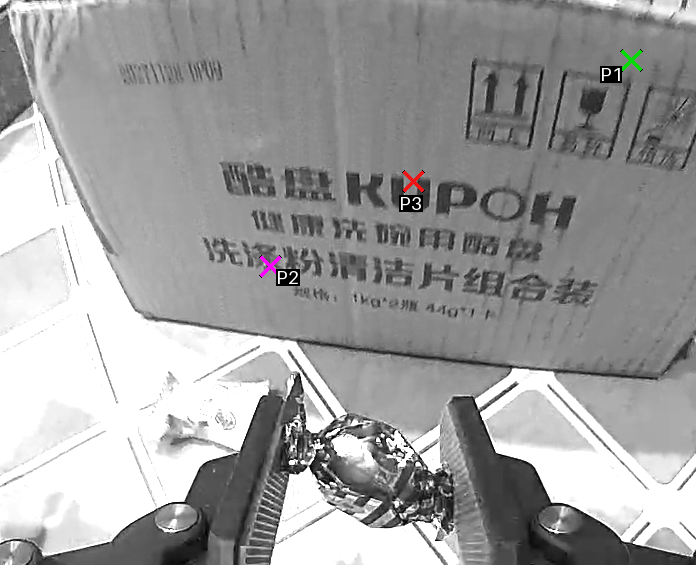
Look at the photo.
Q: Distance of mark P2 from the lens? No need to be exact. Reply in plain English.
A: It's about 19 cm away.
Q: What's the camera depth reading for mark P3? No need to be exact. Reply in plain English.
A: Looks like 15 cm.
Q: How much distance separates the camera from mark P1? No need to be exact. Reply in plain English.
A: Approximately 11 cm.
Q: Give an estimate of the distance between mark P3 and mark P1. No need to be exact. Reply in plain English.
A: Close to 7 cm.
